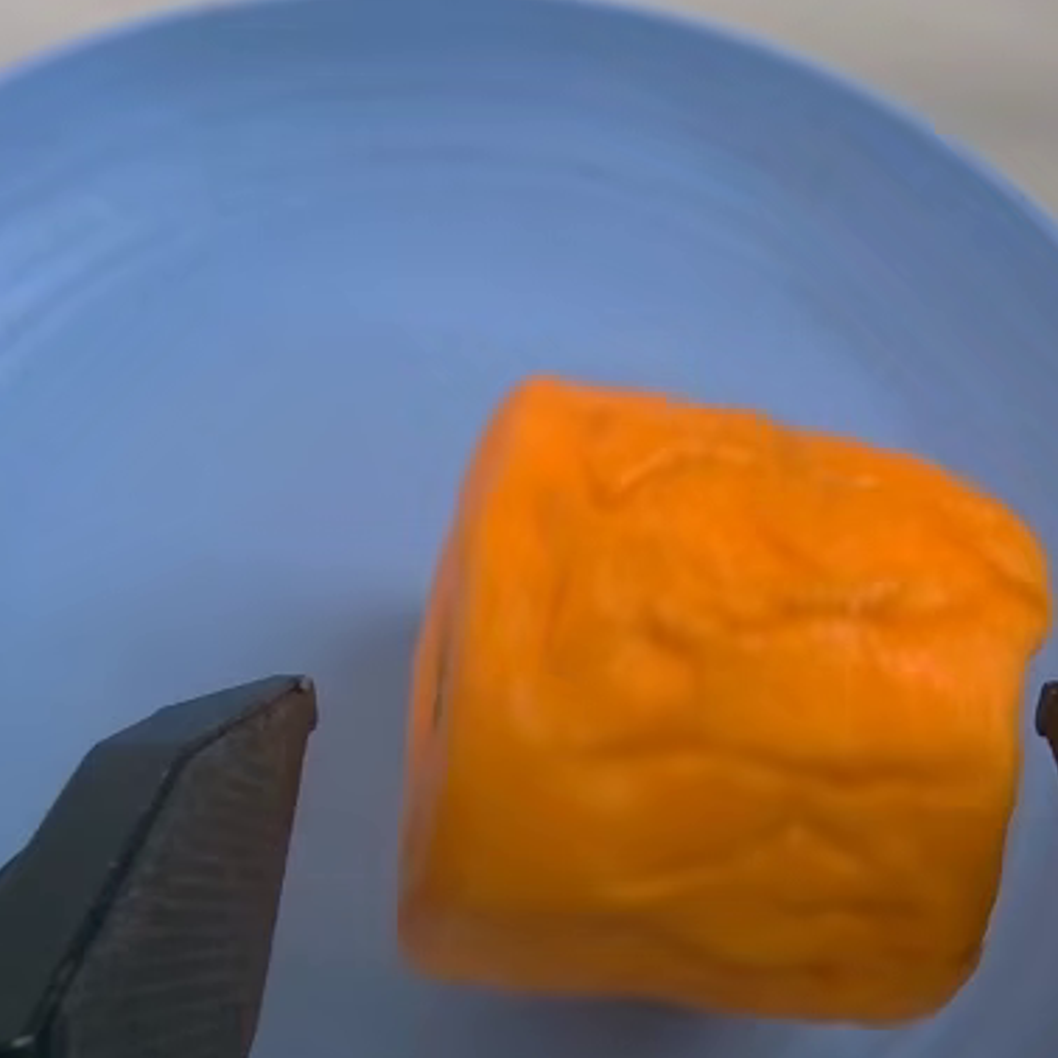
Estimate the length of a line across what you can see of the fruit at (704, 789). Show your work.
True size ≈ 5.2 cm
Opposite edges: (665, 1000), (774, 422)
Apparent size = √((774 − 665)² + (1000 − 422)²) = 588 px
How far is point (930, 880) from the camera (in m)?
0.088
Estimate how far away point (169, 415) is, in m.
0.161
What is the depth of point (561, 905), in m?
0.086
